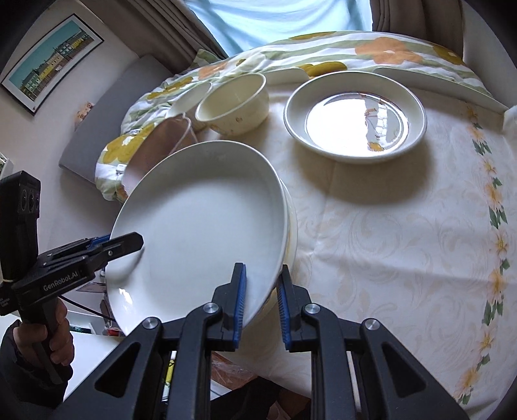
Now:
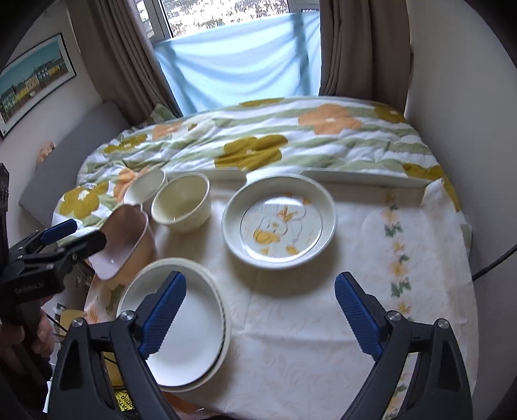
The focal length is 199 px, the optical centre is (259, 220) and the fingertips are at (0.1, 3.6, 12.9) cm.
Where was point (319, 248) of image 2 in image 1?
[409, 143]
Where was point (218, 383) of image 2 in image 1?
[268, 332]
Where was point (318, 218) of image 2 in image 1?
[402, 116]
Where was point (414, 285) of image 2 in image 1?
[509, 219]
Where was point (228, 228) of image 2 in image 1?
[292, 121]
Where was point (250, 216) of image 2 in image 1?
[319, 112]
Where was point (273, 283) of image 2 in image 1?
[354, 185]
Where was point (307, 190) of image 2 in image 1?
[384, 89]
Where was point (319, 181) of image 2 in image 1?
[396, 82]
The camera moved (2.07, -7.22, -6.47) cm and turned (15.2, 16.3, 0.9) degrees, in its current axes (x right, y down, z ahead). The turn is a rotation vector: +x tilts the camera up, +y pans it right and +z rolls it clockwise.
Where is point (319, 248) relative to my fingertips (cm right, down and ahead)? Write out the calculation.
In image 1: (409, 143)
Lens distortion: too large to triangulate
Estimated depth ≈ 26.1 cm
Right of the camera ≈ 8.3 cm
Down from the camera ≈ 3.9 cm
From the fingertips = (right, down, depth) − fingertips = (8.3, 3.9, 26.1) − (0.1, 3.6, 12.9) = (8.2, 0.3, 13.2) cm
Between the fingers? no
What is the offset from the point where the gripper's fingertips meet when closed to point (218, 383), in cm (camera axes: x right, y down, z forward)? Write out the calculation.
In image 1: (268, 332)
Lens distortion: too large to triangulate
Estimated depth ≈ 18.8 cm
Right of the camera ≈ -5.3 cm
Down from the camera ≈ 21.3 cm
From the fingertips = (right, down, depth) − fingertips = (-5.3, 21.3, 18.8) − (0.1, 3.6, 12.9) = (-5.4, 17.7, 5.9) cm
Between the fingers? no
